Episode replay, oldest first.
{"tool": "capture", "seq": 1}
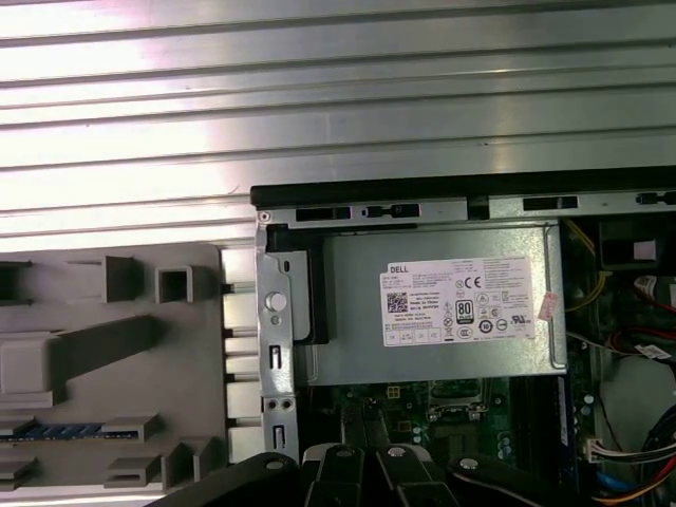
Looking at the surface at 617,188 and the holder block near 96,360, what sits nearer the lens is the surface at 617,188.
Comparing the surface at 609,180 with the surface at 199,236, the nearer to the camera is the surface at 609,180.
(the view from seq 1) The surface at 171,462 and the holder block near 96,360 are 10.9 cm apart.
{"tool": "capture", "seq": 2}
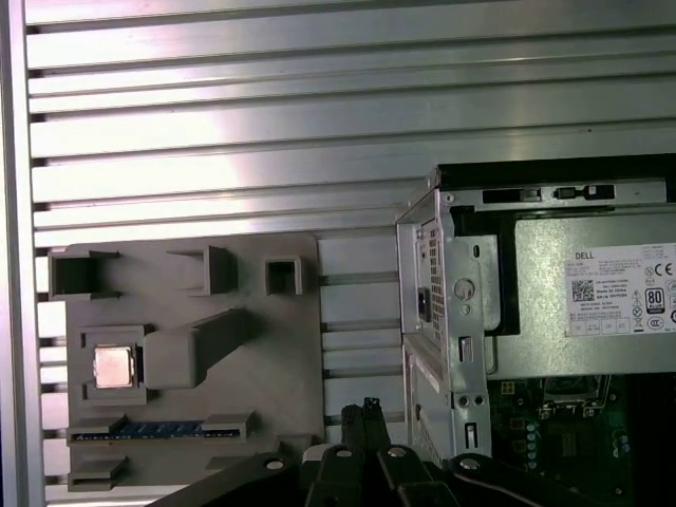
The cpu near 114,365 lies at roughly 34.1 cm from the camera.
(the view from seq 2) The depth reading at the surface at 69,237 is 36.5 cm.
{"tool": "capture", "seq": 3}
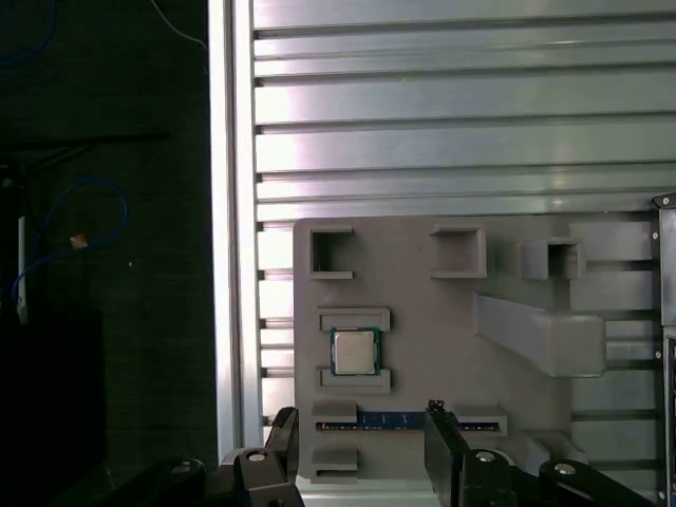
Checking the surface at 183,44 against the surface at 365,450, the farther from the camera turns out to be the surface at 183,44.
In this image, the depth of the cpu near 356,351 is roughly 31.8 cm.
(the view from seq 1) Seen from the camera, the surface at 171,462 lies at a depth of 33.1 cm.
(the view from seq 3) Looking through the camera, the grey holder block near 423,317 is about 33.0 cm away.
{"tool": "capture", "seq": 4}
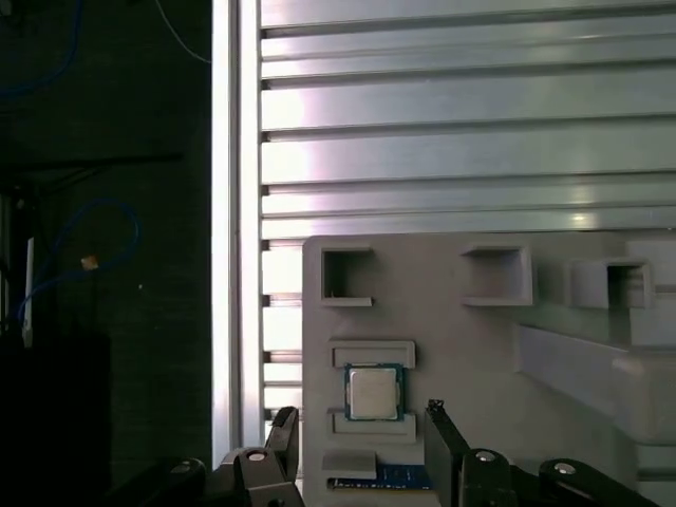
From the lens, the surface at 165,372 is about 116.1 cm away.
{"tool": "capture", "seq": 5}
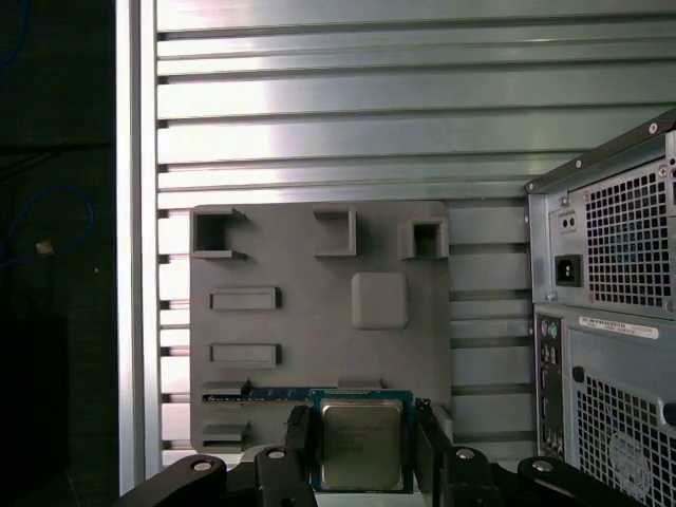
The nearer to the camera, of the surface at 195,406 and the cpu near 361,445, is the cpu near 361,445.
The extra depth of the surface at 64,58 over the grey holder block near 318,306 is 90.1 cm.
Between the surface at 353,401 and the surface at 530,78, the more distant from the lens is the surface at 530,78.
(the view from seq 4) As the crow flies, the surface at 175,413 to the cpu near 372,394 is 105.8 cm.
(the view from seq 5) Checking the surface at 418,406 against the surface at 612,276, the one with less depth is the surface at 418,406.
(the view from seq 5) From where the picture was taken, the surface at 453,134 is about 36.1 cm away.
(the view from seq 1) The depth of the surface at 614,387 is 35.7 cm.
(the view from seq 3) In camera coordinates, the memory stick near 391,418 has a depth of 32.0 cm.
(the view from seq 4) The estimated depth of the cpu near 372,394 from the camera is 26.8 cm.
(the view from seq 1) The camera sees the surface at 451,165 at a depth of 37.4 cm.
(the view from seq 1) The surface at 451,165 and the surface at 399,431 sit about 23.5 cm from each other.
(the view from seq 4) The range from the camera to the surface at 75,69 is 124.4 cm.
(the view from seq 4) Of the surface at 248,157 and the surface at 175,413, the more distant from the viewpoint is the surface at 175,413.
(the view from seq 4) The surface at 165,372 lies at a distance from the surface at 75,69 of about 94.4 cm.
